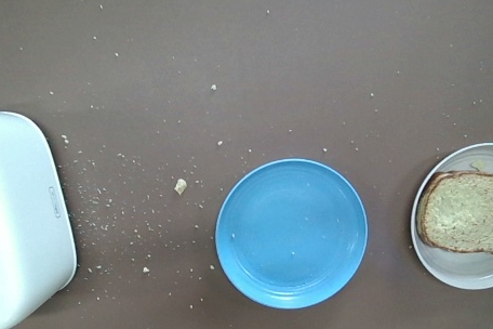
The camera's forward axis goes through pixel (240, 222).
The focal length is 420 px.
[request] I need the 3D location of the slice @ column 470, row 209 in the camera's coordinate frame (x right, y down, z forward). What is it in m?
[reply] (0.306, -0.017, 0.554)
